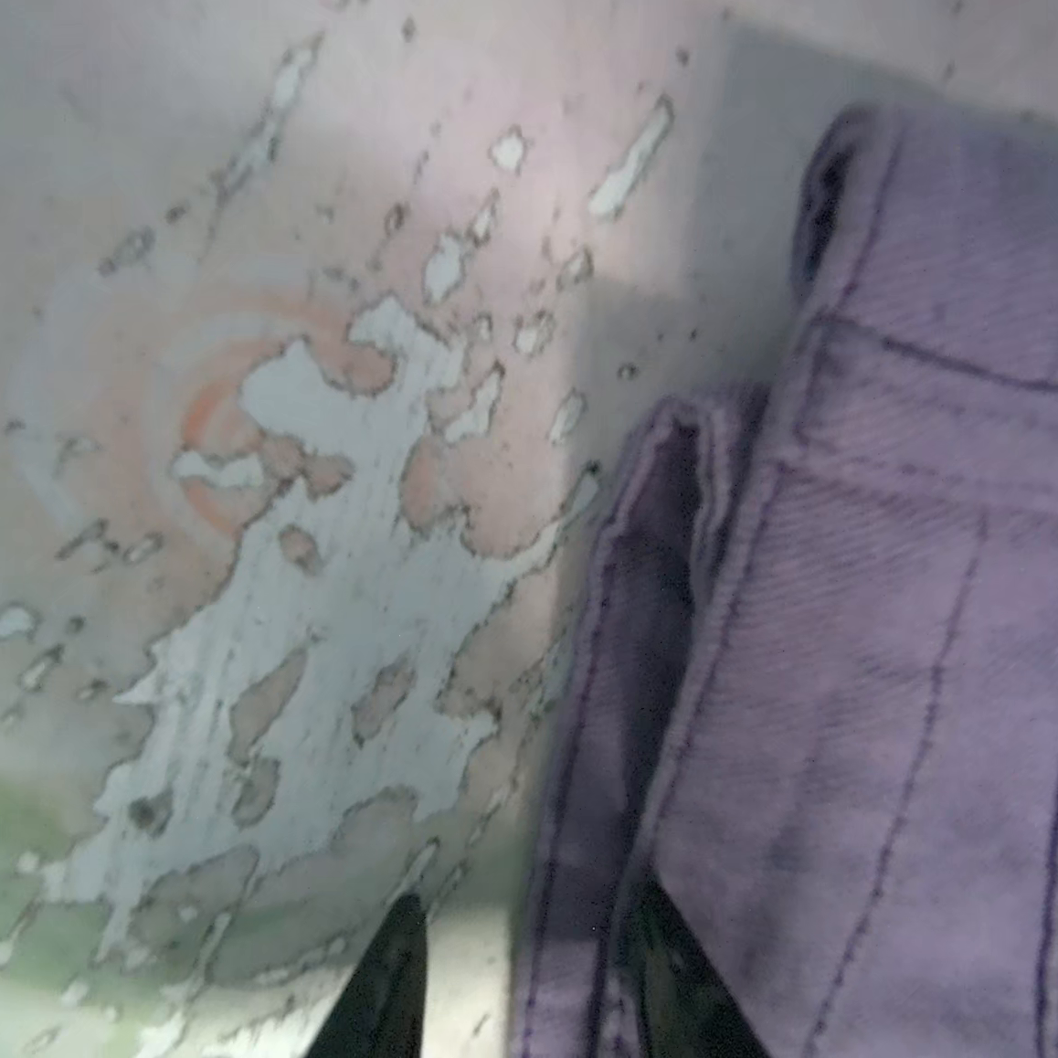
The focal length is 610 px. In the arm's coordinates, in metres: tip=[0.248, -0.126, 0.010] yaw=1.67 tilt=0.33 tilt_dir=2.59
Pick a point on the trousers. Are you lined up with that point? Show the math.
Trousers: at (1003, 625)
Spot straight below the gripper: (528, 900)
Error right in the picture ≈ 0.059 m
Error up in the picture ≈ 0.043 m
Picture right, in the arm's axes = (cos(yaw), sin(yaw)) = (cos(1.67), sin(1.67)) = (-0.099, 0.995)
Picture up, in the arm's axes = (-sin(yaw), cos(yaw)) = (-0.995, -0.099)
Move = error right · picture right + error up · picture up = 0.059 · (-0.099, 0.995) + 0.043 · (-0.995, -0.099) = (-0.049, 0.054) m
Goal = tip + move = (0.248, -0.126) + (-0.049, 0.054) = (0.199, -0.072) m
Distance to move = √((-0.049)² + 0.054²) = 0.073 m
Lined up (within 0.02 m)? 0.073 ≥ 0.02, so no
